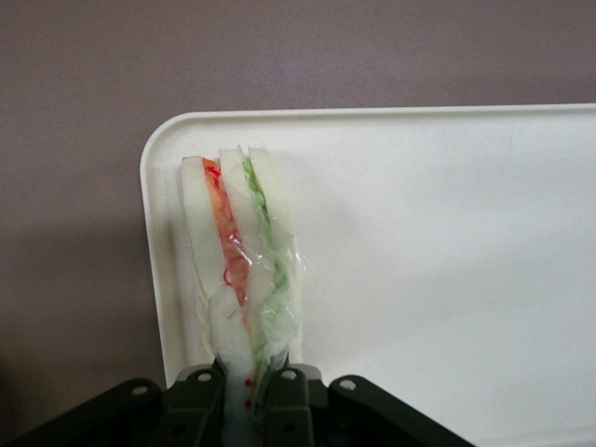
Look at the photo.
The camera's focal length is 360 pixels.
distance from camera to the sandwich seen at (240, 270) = 15.4 centimeters
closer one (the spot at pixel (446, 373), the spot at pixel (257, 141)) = the spot at pixel (257, 141)
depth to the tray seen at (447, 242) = 24.4 centimeters
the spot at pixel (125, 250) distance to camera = 22.4 centimeters
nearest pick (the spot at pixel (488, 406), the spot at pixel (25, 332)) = the spot at pixel (25, 332)
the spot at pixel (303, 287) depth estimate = 23.7 centimeters
